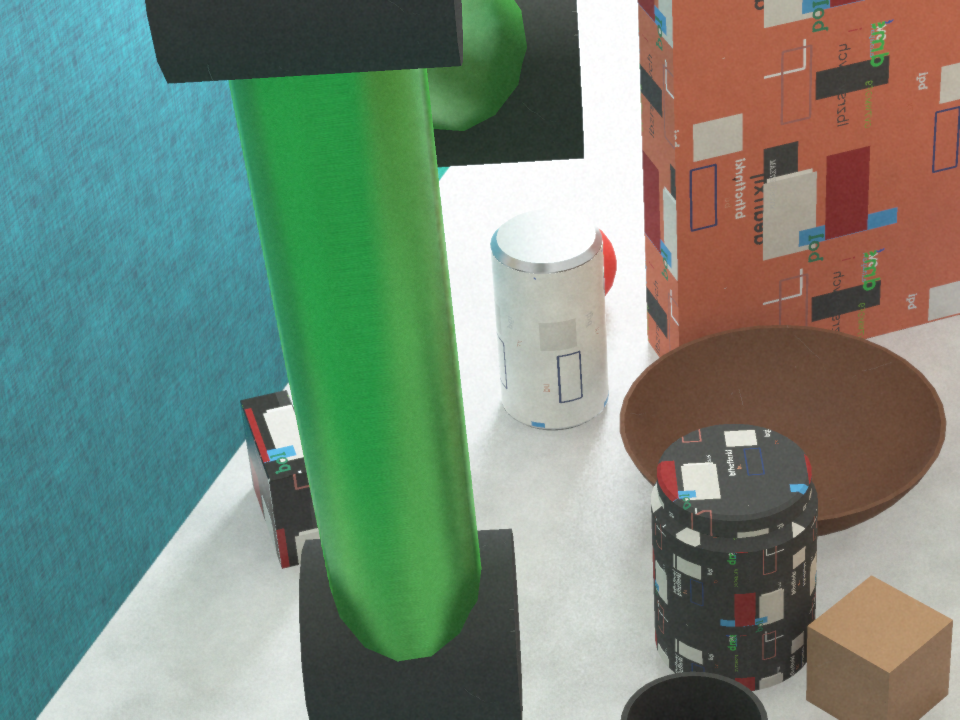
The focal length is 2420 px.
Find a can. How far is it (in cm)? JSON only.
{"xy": [550, 318], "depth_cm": 141.4}
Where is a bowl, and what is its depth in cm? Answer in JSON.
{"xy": [802, 397], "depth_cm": 145.3}
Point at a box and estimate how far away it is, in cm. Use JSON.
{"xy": [279, 473], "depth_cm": 134.6}
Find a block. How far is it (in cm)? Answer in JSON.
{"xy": [878, 656], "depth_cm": 121.5}
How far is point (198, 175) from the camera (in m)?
1.80
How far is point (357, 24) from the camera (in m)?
0.70
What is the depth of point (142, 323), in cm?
175.9
